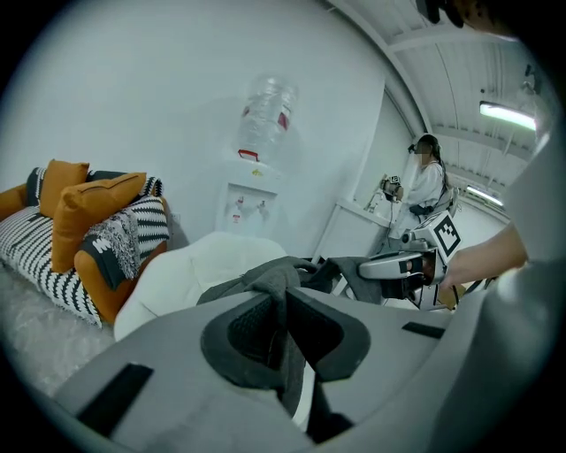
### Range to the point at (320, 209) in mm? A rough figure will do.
1244 mm or so.

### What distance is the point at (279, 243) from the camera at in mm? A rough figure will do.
It's 1221 mm away.

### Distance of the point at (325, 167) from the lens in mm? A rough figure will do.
Its depth is about 1079 mm.

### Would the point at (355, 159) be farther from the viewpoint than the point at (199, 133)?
yes

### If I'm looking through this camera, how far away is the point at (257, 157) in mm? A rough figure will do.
607 mm or so.

